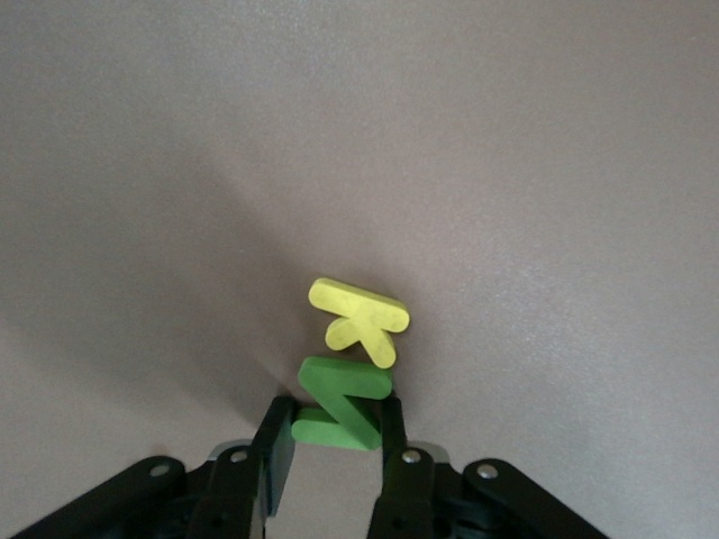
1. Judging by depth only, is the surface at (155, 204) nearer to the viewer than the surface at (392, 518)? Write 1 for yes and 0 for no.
0
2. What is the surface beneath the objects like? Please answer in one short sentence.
The surface is plain and greyish-beige.
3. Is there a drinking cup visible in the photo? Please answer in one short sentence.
No, there is no drinking cup visible.
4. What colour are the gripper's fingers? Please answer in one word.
Black
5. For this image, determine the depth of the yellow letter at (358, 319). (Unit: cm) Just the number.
14
